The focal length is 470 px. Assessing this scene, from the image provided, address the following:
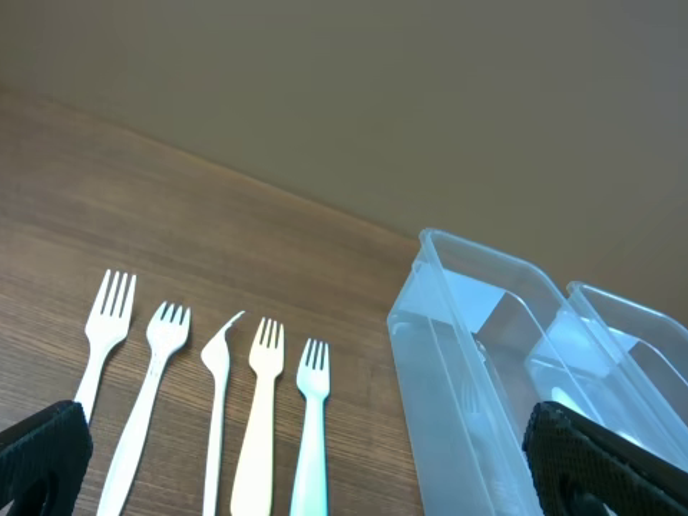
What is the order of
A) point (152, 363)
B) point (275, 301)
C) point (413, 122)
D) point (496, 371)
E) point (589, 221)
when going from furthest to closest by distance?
point (589, 221) → point (413, 122) → point (496, 371) → point (275, 301) → point (152, 363)

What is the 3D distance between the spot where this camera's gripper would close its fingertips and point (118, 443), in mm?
206

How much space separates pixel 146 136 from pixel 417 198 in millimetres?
365

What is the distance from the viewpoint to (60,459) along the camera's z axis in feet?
0.269

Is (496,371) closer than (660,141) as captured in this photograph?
Yes

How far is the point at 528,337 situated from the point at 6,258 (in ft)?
1.484

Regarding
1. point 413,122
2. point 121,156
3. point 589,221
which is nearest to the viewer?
point 121,156

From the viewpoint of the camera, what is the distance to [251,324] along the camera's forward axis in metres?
0.375

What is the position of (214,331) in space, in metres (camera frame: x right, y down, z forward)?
(-0.100, 0.057, 0.351)

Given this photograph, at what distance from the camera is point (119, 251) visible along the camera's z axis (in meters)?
0.382

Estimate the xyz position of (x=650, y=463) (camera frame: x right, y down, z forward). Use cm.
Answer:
(4.4, 3.0, 7.0)

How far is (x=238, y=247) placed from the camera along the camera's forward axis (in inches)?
18.19

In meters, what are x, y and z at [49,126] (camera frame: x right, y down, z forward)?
(-0.338, -0.151, 0.510)

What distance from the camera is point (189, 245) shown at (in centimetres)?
43.1

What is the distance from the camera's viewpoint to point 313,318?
41.6cm

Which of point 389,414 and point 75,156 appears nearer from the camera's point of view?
point 389,414

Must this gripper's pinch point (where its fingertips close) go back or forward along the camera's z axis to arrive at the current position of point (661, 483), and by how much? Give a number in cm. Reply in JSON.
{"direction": "back", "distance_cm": 3.0}

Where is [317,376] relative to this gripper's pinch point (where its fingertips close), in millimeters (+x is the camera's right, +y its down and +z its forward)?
(-13, 55, 254)

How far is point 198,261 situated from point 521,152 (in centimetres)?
41.5

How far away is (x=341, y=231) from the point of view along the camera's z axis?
1.918ft

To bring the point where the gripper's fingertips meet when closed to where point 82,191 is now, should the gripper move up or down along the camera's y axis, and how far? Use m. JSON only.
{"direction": "up", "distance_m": 0.098}

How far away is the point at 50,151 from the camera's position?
468 mm

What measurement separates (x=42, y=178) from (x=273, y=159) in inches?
10.70

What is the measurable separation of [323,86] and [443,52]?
142mm

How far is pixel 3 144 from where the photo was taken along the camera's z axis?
1.459 ft

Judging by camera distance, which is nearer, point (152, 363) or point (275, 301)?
point (152, 363)

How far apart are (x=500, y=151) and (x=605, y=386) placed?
0.315 metres
